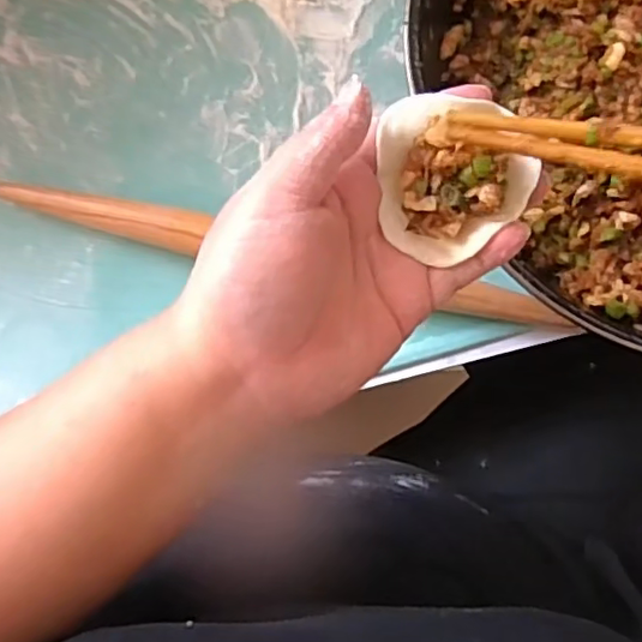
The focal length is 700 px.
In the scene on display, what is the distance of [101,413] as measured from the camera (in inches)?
9.06

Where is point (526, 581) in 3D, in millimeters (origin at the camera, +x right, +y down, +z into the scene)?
(113, 139, 365)

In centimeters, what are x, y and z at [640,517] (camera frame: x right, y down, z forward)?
(20.4, 12.3, 41.9)

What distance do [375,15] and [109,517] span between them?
1.074 ft

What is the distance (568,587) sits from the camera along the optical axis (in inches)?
14.80

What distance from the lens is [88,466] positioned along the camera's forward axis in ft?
0.749

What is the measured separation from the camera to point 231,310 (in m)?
0.221

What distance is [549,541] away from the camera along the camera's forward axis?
1.280 feet

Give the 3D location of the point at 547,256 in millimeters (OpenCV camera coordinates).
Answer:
(123, -35, 357)

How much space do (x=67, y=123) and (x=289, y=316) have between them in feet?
0.866

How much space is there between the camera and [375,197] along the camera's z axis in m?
0.258

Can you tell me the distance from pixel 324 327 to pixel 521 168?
95 millimetres

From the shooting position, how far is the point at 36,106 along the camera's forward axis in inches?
16.70

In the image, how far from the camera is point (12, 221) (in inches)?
16.41

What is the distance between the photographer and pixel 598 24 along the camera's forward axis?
0.352 m
